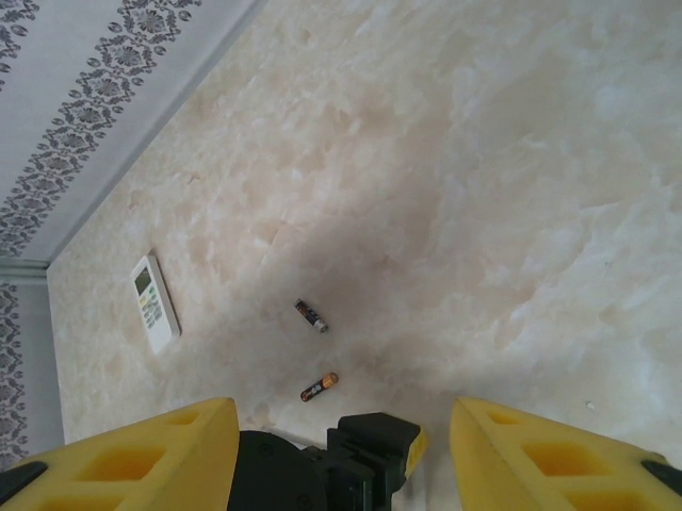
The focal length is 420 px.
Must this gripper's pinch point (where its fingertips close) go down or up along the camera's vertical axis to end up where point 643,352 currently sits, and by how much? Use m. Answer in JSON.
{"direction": "down", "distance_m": 0.020}

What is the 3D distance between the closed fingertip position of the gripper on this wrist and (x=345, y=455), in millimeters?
188

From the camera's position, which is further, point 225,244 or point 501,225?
point 225,244

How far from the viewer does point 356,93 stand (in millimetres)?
391

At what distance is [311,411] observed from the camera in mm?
397

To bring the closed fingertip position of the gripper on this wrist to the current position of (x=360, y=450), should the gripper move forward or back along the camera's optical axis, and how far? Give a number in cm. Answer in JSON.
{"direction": "forward", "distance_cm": 17.0}

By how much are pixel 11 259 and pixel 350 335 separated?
81.7cm

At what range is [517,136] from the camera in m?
0.30

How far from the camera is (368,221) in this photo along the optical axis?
373mm

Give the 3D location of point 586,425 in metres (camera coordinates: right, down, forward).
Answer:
(0.155, 0.104, 0.261)

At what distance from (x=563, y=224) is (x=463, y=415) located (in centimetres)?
23.6

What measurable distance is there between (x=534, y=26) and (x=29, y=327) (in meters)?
0.98

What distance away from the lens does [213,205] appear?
512 millimetres

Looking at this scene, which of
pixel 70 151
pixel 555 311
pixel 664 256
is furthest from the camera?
pixel 70 151

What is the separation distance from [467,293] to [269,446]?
191 millimetres

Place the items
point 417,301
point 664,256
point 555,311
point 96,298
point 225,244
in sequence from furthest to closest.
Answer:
point 96,298, point 225,244, point 417,301, point 555,311, point 664,256

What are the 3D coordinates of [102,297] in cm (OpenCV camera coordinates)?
(-39.0, 6.1, 68.0)

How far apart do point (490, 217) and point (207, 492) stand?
278 millimetres

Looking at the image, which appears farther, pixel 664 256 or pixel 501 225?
pixel 501 225

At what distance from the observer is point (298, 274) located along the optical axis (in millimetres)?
419

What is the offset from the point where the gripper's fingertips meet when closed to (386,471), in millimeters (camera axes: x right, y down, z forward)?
(26, 88, 151)

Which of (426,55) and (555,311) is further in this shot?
(426,55)

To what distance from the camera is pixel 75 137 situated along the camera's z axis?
61.8 cm

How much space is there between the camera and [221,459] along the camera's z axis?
82mm

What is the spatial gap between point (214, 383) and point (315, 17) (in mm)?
418

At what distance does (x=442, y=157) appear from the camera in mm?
334

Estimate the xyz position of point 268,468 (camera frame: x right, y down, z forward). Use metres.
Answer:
(-0.031, 0.087, 0.174)
